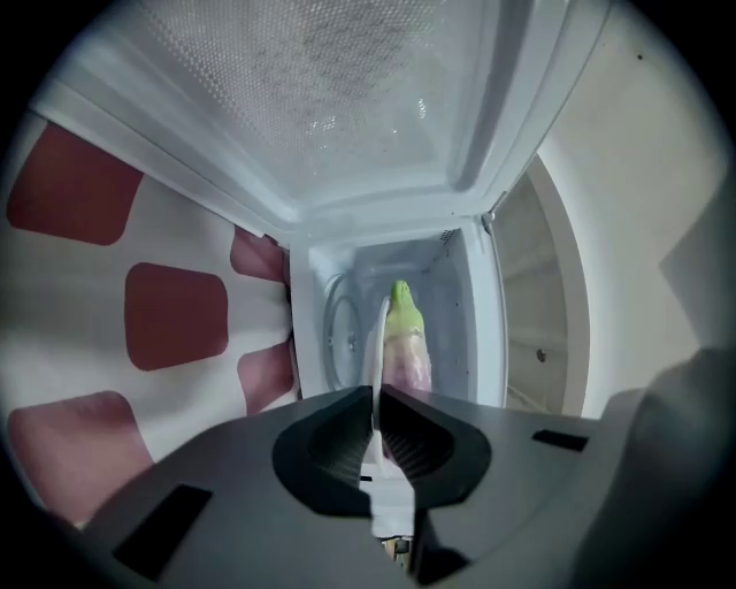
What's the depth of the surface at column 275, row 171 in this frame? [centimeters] The surface at column 275, row 171 sits 10.0 centimetres from the camera.
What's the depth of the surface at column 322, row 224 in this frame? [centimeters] The surface at column 322, row 224 sits 16.8 centimetres from the camera.
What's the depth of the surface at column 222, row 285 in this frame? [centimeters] The surface at column 222, row 285 sits 12.7 centimetres from the camera.
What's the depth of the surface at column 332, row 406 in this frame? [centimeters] The surface at column 332, row 406 sits 7.6 centimetres from the camera.
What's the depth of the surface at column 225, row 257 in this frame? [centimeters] The surface at column 225, row 257 sits 13.2 centimetres from the camera.
